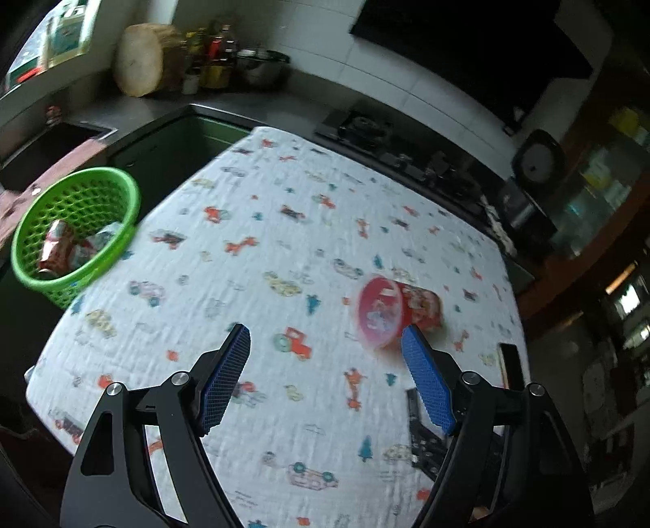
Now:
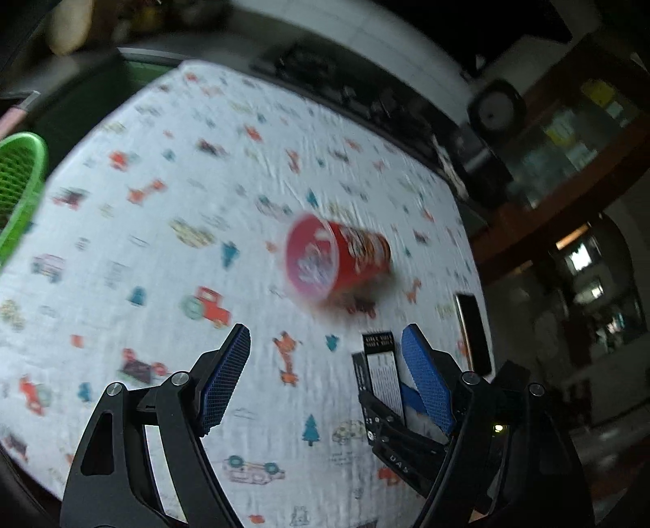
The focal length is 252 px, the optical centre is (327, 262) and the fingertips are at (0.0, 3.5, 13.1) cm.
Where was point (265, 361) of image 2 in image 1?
[336, 389]
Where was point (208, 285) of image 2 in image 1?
[294, 327]
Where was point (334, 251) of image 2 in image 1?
[396, 304]
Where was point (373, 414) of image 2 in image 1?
[420, 438]
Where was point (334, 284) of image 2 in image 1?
[395, 332]
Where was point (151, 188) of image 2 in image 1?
[244, 243]
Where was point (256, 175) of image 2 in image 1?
[332, 240]
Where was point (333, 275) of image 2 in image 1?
[395, 324]
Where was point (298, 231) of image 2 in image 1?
[368, 290]
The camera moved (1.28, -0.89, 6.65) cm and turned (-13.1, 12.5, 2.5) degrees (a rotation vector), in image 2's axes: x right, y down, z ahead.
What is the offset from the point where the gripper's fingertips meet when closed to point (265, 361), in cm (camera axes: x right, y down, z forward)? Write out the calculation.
Match in image 1: (336, 389)
Lens distortion: too large to triangulate
Estimated depth ≈ 21.3 cm
Right of the camera ≈ -5.6 cm
Down from the camera ≈ 9.0 cm
From the fingertips = (right, down, depth) − fingertips = (-5.6, 9.0, 21.3) − (0.0, 3.5, 13.1) = (-5.6, 5.5, 8.2) cm
If I closed now, would that point be between the fingertips? no
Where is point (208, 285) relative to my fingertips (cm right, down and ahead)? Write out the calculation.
Match in image 1: (294, 327)
Lens distortion: too large to triangulate
Estimated depth ≈ 21.9 cm
Right of the camera ≈ -11.3 cm
Down from the camera ≈ 2.2 cm
From the fingertips = (right, down, depth) − fingertips = (-11.3, 2.2, 21.9) − (0.0, 3.5, 13.1) = (-11.3, -1.3, 8.8) cm
If I closed now, would that point be between the fingertips? no
